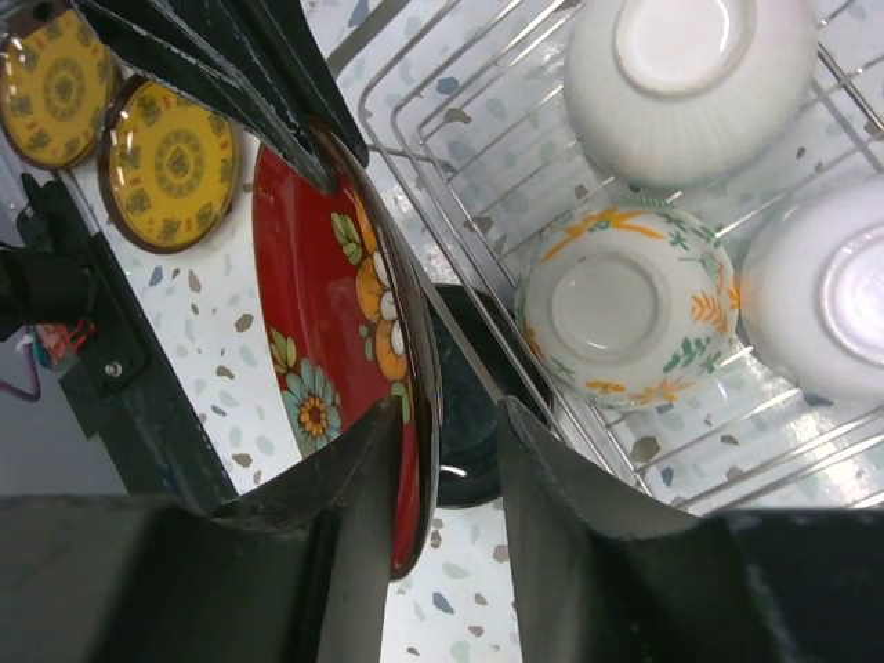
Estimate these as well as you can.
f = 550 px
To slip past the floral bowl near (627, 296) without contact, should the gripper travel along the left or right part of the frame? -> left
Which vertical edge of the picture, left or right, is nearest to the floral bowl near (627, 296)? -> right
